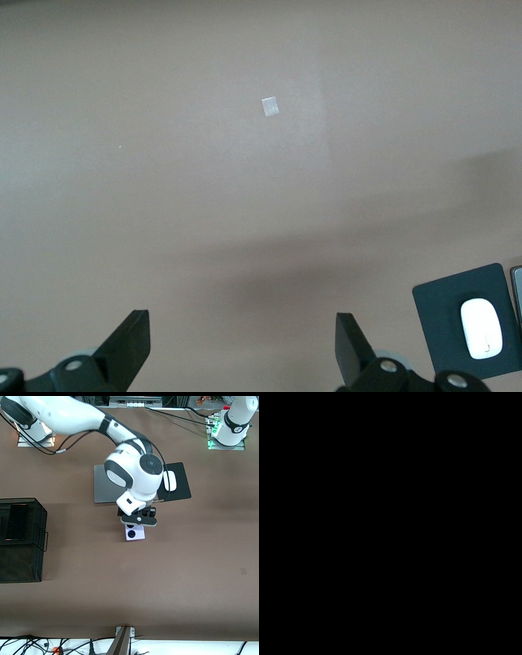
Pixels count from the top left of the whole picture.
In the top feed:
1. Does the white mouse seen at x=481, y=328 stretch wider than 11 centimeters?
Nope.
2. What's the biggest dimension of the white mouse seen at x=481, y=328? I need it in centimetres.
10.8 centimeters.
3. From where this photo was taken, how far away is the white mouse seen at x=481, y=328? I need it in centimetres.
54.6 centimeters.
